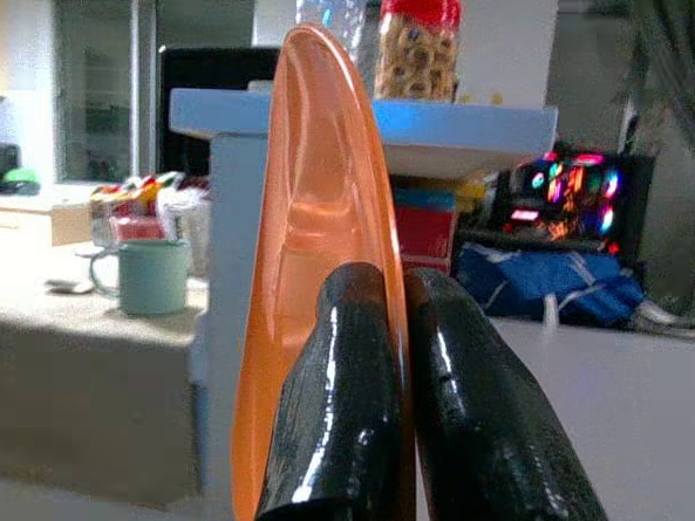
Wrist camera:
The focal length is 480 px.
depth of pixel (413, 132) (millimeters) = 377
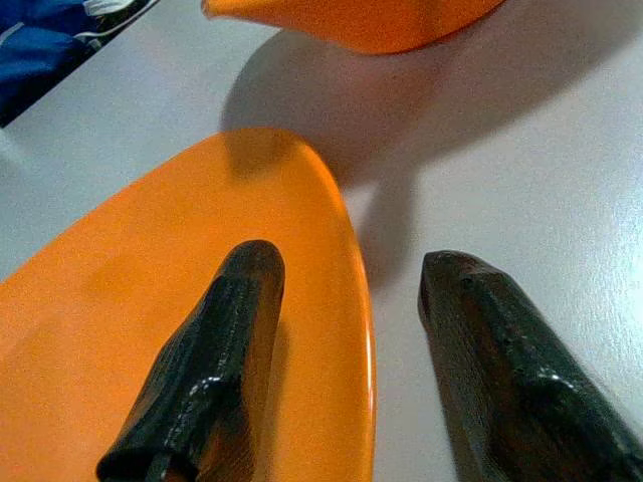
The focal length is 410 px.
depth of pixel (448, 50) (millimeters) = 152
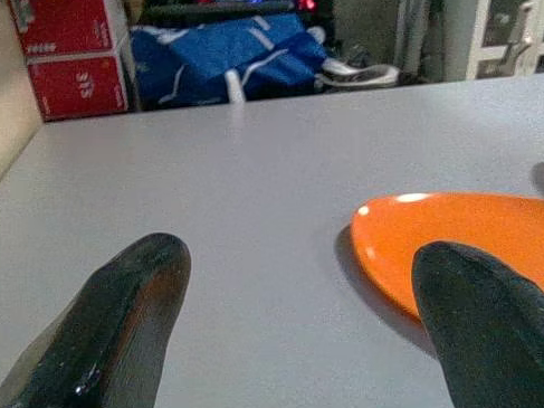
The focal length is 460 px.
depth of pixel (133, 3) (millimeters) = 1105
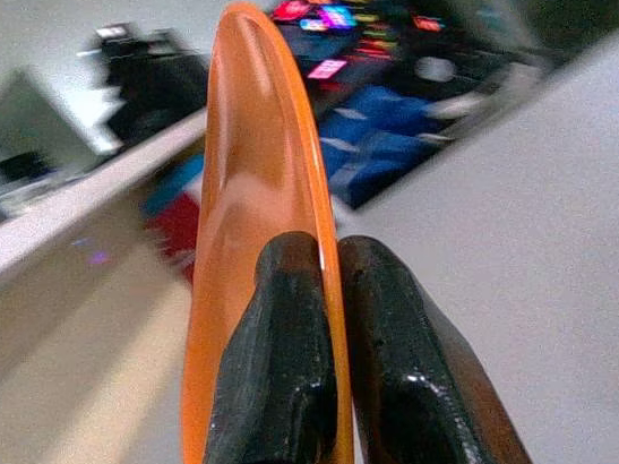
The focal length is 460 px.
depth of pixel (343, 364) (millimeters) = 68
